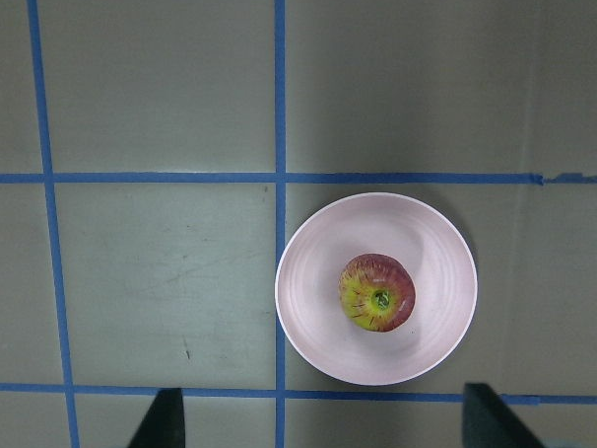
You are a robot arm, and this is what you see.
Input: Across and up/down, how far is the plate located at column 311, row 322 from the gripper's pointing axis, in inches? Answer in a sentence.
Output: The sideways and vertical offset from the gripper's axis to the plate located at column 311, row 322 is 0.6 inches right and 2.8 inches down.
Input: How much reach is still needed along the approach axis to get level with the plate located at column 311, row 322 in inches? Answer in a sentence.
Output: The approach-axis offset between the TCP and the plate located at column 311, row 322 is 12.5 inches.
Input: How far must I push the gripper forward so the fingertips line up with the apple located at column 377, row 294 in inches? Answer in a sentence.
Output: Projected onto the approach axis, the distance from the fingertips to the apple located at column 377, row 294 comes to 9.6 inches.
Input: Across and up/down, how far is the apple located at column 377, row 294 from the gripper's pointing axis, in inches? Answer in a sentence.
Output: The in-plane displacement from the gripper axis to the apple located at column 377, row 294 amounts to 2.8 inches right and 0.9 inches down.
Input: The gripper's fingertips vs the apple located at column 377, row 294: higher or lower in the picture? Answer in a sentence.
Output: In the picture, the gripper's fingertips appear lower than the apple located at column 377, row 294.
